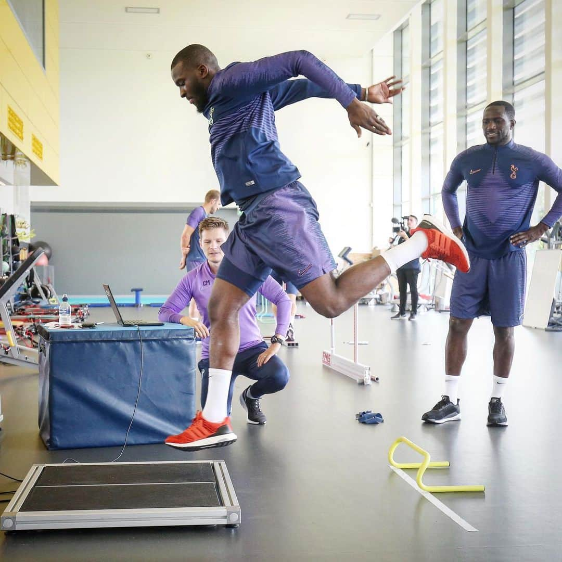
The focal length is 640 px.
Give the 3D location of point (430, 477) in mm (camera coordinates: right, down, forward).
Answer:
(559, 735, 2402)

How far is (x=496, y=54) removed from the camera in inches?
404

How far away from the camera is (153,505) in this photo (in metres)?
1.92

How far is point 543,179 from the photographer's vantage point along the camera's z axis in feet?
10.5

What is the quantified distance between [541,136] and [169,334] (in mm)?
8089

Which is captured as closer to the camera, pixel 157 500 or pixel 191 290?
pixel 157 500

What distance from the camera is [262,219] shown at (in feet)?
7.04

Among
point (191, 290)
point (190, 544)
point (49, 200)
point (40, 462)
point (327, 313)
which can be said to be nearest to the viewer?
point (190, 544)

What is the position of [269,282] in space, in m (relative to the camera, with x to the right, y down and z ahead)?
(-0.06, 0.01, 3.47)

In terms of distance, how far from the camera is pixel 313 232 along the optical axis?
216 cm

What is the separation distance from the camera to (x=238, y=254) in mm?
2236

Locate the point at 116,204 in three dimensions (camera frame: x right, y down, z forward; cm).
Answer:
(-399, -185, 1556)

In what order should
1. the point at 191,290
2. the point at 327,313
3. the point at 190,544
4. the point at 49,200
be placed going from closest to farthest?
the point at 190,544, the point at 327,313, the point at 191,290, the point at 49,200

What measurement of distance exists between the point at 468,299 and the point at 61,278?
13991 mm

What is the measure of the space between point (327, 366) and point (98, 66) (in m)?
12.4

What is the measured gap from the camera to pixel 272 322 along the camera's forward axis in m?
9.31

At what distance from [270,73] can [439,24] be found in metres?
12.2

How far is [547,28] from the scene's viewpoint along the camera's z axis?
8.90 meters

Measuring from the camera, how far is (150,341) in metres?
2.81

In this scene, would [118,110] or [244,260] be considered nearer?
[244,260]

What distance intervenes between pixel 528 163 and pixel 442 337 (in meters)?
4.40

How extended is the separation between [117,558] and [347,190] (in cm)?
1482
